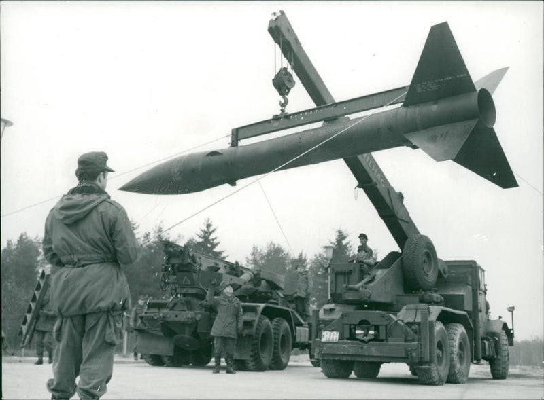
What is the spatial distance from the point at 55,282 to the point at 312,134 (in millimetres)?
5271

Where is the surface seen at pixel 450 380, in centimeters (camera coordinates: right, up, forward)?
(280, -284, 988)

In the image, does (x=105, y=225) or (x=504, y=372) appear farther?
(x=504, y=372)

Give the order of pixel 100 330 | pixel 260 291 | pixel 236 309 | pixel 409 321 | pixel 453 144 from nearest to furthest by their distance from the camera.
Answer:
pixel 100 330, pixel 453 144, pixel 409 321, pixel 236 309, pixel 260 291

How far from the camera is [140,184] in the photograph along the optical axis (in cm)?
832

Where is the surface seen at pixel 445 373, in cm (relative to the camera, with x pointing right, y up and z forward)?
(261, -261, 945)

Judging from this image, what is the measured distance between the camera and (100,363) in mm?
3395

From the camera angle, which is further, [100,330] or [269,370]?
[269,370]

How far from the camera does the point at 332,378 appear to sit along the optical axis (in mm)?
10016

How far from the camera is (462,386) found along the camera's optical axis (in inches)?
370

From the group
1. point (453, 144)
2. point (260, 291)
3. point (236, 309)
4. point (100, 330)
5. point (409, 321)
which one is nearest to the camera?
point (100, 330)

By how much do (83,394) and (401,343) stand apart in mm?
6471

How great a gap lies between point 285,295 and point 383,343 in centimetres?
521

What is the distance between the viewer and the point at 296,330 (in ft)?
44.6

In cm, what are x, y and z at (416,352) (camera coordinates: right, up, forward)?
(205, -216, 892)

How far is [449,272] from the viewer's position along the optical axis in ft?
36.9

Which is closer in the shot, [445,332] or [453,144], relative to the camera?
[453,144]

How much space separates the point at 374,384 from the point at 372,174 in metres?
3.34

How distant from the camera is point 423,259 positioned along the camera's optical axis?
10469mm

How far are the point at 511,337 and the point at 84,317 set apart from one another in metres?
11.1

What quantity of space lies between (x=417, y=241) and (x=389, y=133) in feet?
11.2

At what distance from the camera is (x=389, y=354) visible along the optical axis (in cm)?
905

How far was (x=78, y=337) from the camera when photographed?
3.48 metres
